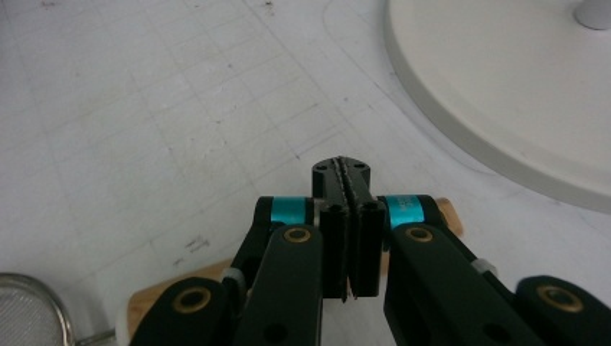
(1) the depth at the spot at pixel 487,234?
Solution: 0.125 m
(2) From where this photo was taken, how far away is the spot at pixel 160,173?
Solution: 0.140 m
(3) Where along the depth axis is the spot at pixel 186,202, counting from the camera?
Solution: 0.134 m
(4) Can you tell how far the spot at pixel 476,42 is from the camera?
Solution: 0.155 m
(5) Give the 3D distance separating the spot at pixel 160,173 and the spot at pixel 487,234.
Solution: 0.141 m
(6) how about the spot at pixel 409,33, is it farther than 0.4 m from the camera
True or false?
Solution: False
